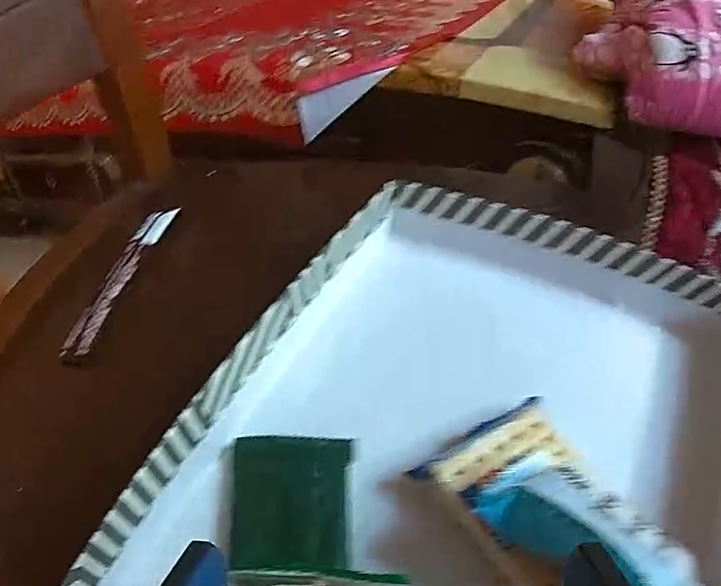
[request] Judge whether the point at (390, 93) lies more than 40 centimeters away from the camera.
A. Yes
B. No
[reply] A
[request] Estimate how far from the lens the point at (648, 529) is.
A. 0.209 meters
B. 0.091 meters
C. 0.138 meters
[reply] C
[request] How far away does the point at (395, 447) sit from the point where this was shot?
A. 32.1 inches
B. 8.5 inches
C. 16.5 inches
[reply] B
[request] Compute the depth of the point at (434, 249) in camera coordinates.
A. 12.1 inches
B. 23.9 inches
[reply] A
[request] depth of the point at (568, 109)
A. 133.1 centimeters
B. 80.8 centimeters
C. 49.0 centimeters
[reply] C
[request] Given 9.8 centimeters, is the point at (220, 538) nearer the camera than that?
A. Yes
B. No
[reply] B
